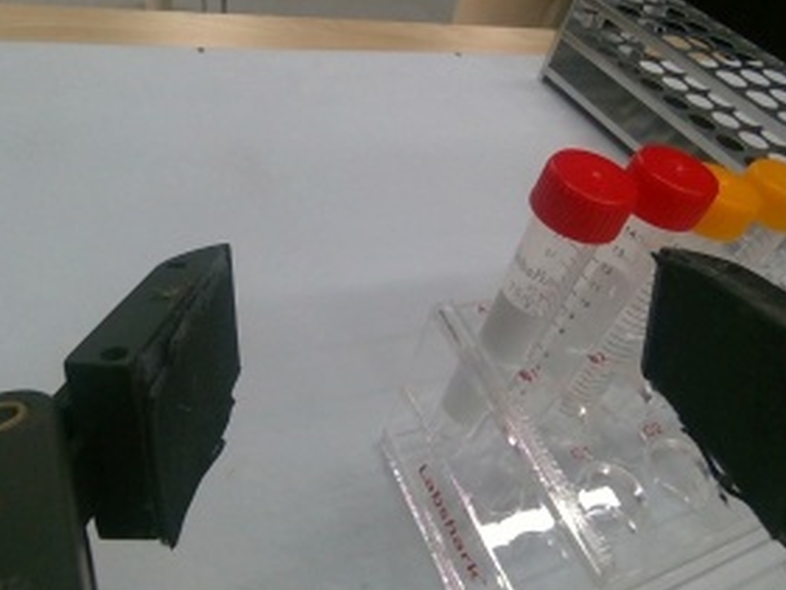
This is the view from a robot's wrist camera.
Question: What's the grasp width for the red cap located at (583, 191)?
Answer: Approximately 2.0 centimeters

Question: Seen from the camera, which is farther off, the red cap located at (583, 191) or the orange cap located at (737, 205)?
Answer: The orange cap

